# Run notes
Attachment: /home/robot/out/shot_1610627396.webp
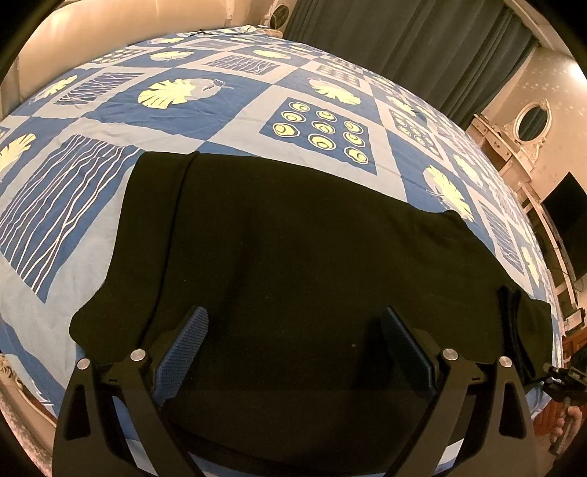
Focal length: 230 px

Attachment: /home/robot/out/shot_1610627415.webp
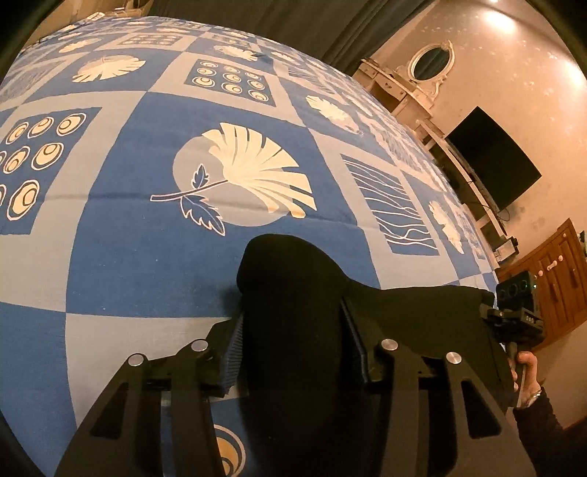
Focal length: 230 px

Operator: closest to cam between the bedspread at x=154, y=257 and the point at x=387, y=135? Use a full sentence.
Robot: Comparing how far the bedspread at x=154, y=257 and the point at x=387, y=135 are from the camera, the nearer is the bedspread at x=154, y=257.
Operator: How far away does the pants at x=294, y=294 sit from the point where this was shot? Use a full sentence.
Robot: In camera coordinates, the pants at x=294, y=294 have a depth of 9.5 centimeters.
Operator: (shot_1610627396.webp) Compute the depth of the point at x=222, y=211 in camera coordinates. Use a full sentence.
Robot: The point at x=222, y=211 lies at roughly 11.9 centimeters from the camera.
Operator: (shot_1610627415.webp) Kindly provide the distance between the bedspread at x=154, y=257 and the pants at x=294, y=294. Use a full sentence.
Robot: The segment joining the bedspread at x=154, y=257 and the pants at x=294, y=294 has a length of 7.8 centimeters.
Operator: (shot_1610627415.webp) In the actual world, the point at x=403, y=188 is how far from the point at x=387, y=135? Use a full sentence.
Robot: Taking depth into account, the point at x=403, y=188 and the point at x=387, y=135 are 29.3 centimeters apart.
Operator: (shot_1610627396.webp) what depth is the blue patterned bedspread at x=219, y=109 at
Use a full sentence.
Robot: The camera is separated from the blue patterned bedspread at x=219, y=109 by 23.7 centimeters.
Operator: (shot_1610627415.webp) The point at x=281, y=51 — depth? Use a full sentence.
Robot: The distance between the camera and the point at x=281, y=51 comes out to 69.0 centimeters.
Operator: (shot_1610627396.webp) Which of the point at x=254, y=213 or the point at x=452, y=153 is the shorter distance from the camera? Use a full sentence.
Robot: Measured from the camera, the closer of the point at x=254, y=213 and the point at x=452, y=153 is the point at x=254, y=213.
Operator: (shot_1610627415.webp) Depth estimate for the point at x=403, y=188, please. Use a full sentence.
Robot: The point at x=403, y=188 appears at a camera distance of 35.4 centimeters.
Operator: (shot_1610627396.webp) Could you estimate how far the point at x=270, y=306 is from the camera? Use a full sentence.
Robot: As far as I can tell, the point at x=270, y=306 is 11.0 centimeters from the camera.
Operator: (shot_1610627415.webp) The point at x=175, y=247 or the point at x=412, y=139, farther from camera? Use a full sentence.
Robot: Between the point at x=175, y=247 and the point at x=412, y=139, the object deeper in the scene is the point at x=412, y=139.
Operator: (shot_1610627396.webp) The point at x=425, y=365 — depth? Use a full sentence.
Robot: The camera sees the point at x=425, y=365 at a depth of 6.1 centimeters.
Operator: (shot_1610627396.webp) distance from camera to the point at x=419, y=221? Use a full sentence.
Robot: Relative to the camera, the point at x=419, y=221 sits at a depth of 18.4 centimeters.
